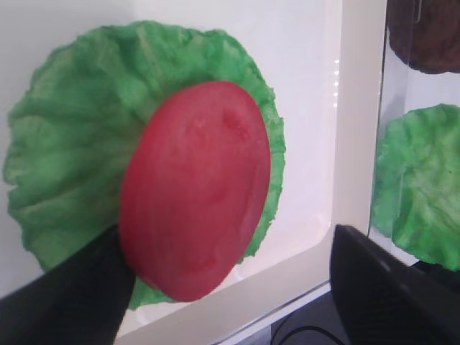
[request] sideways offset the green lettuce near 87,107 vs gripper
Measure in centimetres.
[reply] Left: 5.1cm
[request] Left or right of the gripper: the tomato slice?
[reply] Left
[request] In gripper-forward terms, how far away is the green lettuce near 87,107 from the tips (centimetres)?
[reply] 1.9cm
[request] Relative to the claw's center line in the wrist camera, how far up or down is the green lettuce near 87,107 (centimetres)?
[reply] Up: 4.1cm
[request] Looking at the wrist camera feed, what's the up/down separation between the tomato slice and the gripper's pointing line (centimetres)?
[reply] Up: 2.1cm
